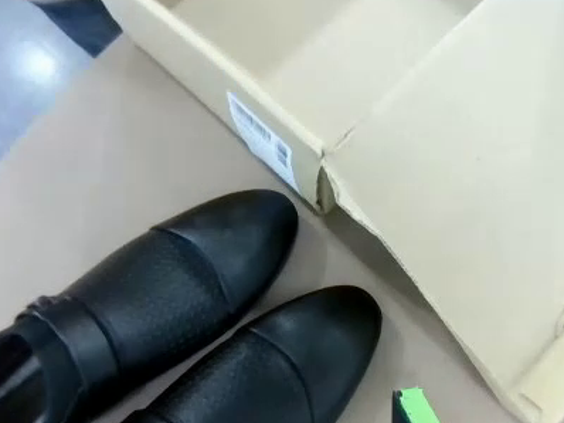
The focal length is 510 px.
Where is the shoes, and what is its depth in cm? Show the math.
Location: (153, 304)
Edge pixels: (81, 278), (148, 380)
Apparent span = √((148 − 81)² + (380 − 278)²) = 122 px
Physical span ≈ 7.4 cm
Depth = focal length × physical span / apparent span = 510 × 7.4 / 122 = 30.9 cm
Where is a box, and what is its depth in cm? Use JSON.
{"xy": [328, 10], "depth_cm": 35.1}
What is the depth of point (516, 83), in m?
0.231
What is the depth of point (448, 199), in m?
0.241
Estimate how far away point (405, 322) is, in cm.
32.2
